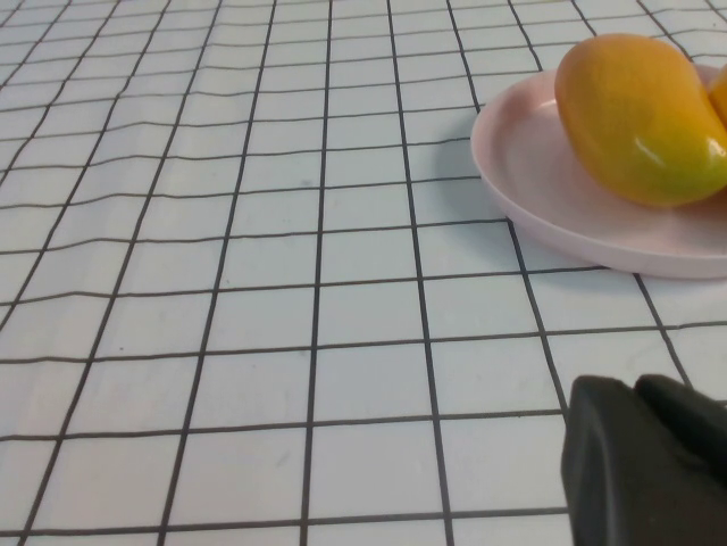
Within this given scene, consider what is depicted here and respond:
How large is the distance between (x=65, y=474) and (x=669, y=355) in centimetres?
23.5

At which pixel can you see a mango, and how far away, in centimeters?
(637, 113), 31.4 centimeters

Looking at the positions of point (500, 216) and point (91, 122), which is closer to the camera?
point (500, 216)

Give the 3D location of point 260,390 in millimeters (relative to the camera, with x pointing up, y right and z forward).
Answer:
(-44, -40, 276)

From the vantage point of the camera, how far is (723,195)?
33.9cm

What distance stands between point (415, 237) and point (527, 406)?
4.40 inches

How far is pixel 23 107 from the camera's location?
480 mm

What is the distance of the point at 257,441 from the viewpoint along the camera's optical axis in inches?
10.18

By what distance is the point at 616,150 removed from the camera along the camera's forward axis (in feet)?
1.044

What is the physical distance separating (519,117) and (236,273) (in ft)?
0.612

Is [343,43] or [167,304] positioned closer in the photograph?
[167,304]

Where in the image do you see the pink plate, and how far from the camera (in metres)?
(534, 172), 0.366 metres

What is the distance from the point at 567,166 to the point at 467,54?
15.9 centimetres

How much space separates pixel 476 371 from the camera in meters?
0.274

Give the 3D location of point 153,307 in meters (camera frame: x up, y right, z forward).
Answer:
(-0.012, -0.095, 0.318)

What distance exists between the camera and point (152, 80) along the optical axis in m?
0.493

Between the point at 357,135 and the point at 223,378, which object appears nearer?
the point at 223,378

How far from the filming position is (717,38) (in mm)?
471

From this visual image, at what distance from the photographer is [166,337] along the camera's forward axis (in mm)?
303
